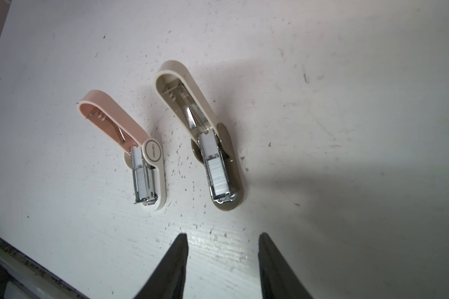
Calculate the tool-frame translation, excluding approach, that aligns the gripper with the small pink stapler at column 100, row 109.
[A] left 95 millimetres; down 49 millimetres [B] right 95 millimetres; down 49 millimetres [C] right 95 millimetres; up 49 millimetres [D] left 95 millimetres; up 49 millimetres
[D] left 95 millimetres; up 49 millimetres

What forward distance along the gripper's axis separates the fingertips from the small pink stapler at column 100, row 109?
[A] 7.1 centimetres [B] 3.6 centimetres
[A] 7.1 centimetres

